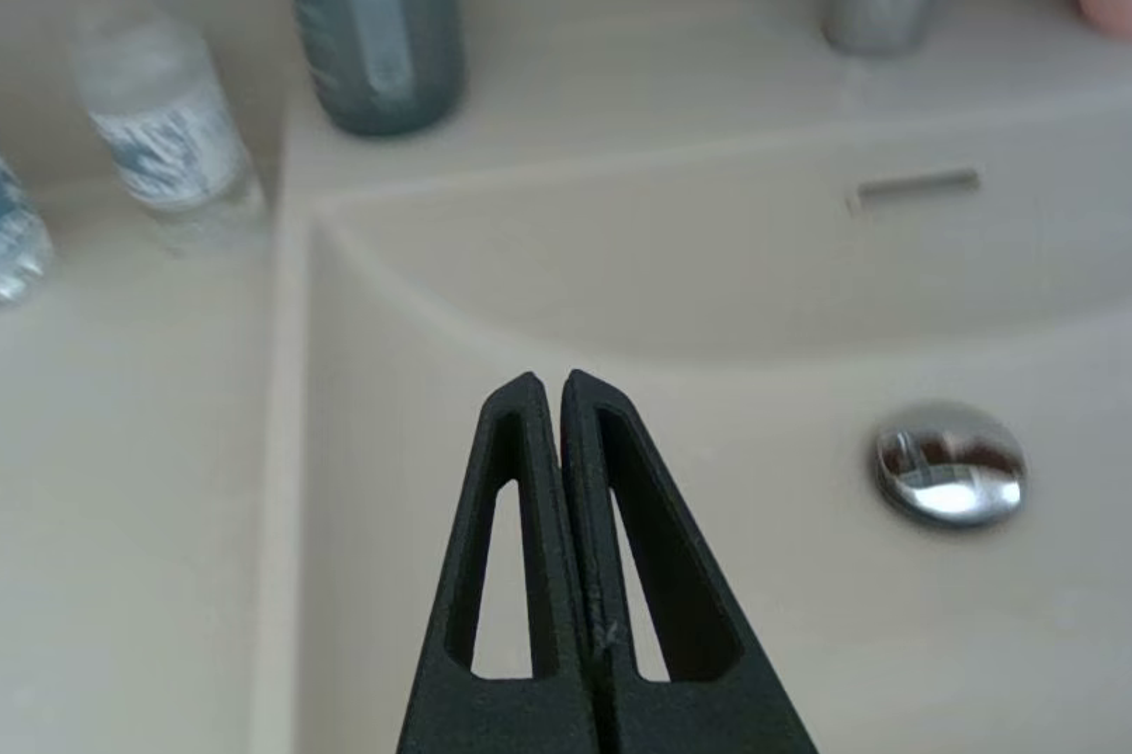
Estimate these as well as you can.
<question>With the camera at the origin and axes x right, y down, z forward, what are the coordinates of the chrome drain plug in inches?</question>
<answer>9.0, 0.4, 17.0</answer>
